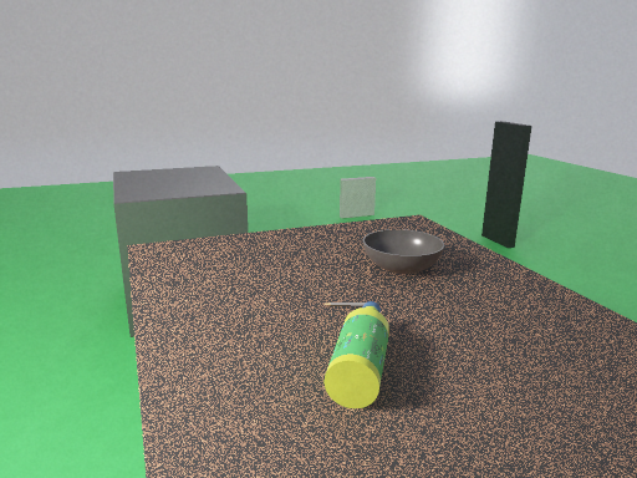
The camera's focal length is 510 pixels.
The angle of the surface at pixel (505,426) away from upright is 90 deg.
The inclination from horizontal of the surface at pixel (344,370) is 90 deg.
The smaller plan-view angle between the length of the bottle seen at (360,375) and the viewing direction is 12 deg.
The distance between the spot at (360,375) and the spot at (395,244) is 57 centimetres.
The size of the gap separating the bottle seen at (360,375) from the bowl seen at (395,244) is 20 centimetres.
